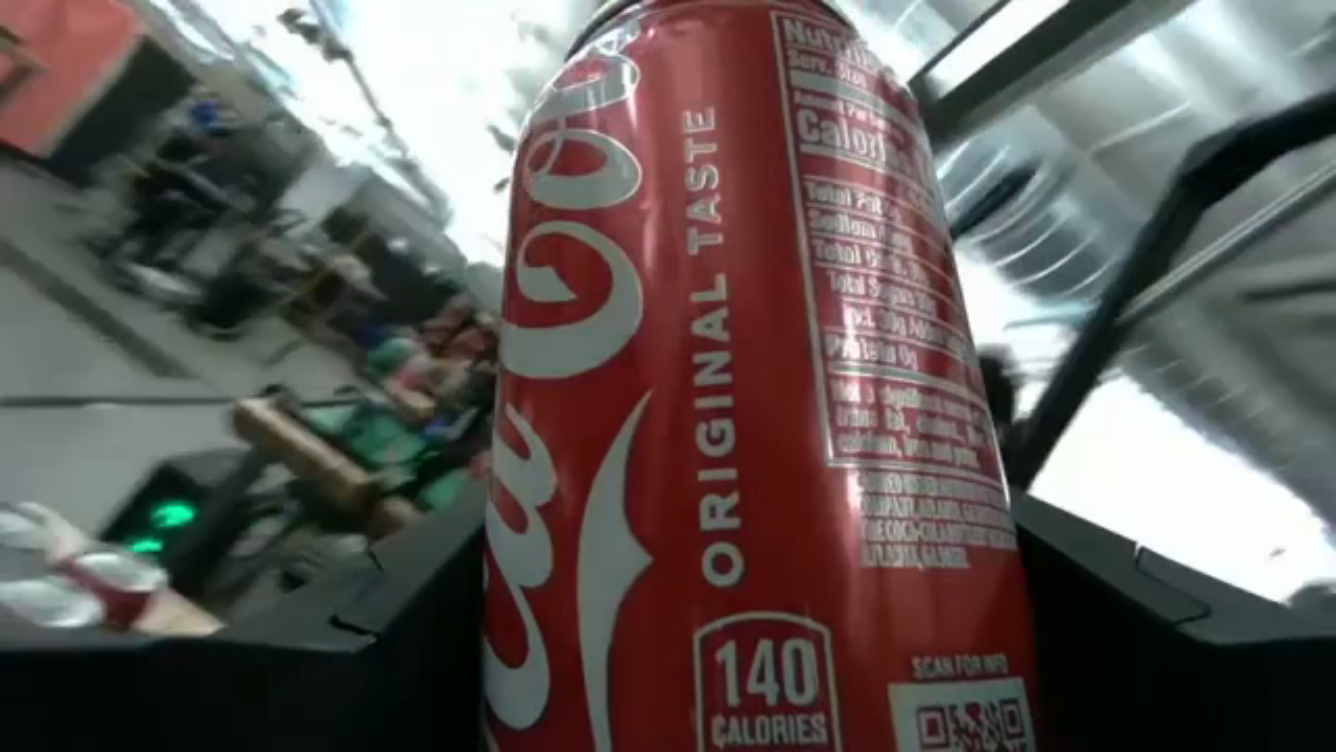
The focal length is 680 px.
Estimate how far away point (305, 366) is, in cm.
480.2
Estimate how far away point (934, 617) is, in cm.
6.3
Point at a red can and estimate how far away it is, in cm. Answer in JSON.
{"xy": [758, 577], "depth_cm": 6.2}
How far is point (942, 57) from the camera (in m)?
1.594
